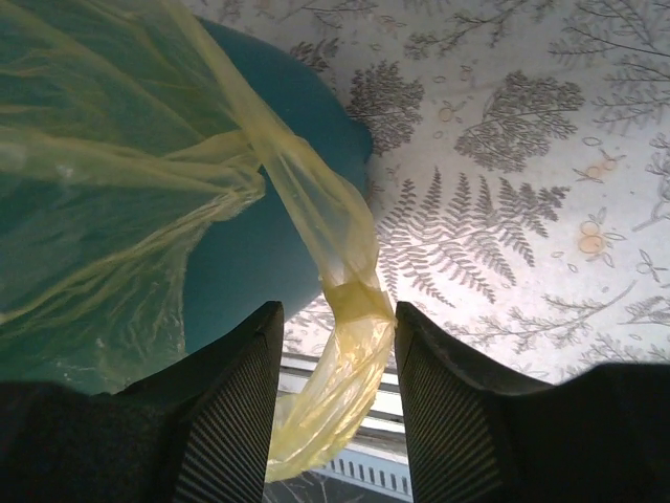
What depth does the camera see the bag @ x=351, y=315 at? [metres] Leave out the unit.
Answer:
0.149
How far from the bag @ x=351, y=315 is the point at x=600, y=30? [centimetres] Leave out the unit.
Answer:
21.0
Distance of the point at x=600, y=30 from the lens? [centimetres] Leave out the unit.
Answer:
21.7
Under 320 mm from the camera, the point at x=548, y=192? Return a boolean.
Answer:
true
